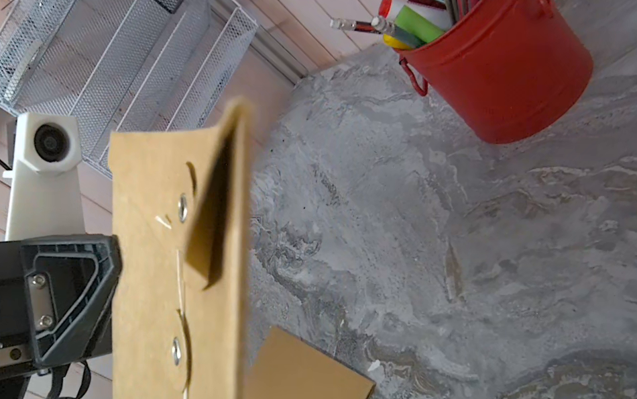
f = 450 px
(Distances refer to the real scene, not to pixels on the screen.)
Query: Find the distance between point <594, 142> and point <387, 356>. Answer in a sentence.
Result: The distance is about 8.0 in.
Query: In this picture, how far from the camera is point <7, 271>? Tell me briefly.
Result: 8.1 in, roughly.
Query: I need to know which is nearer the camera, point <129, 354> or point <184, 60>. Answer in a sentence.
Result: Point <129, 354> is nearer the lens.
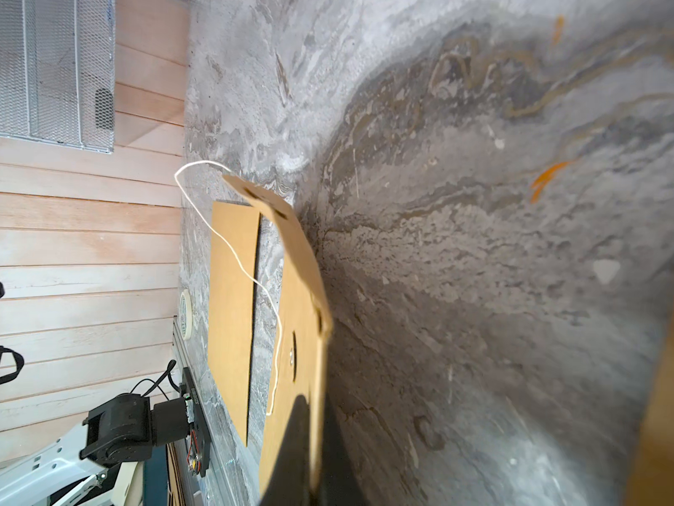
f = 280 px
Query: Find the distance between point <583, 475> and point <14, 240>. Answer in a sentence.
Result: The distance is about 33.1 in.
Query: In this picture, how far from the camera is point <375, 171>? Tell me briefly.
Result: 5.7 in, roughly.
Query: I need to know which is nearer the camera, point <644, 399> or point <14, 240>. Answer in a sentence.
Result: Point <644, 399> is nearer the lens.
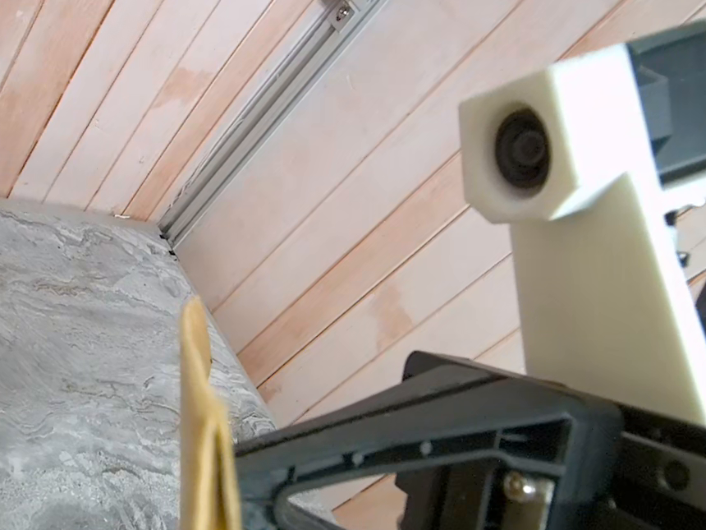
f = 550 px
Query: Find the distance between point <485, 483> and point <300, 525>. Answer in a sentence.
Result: The distance is about 1.7 in.
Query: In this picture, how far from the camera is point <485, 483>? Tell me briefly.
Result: 5.4 in, roughly.
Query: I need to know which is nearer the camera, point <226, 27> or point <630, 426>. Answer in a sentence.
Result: Point <630, 426> is nearer the lens.
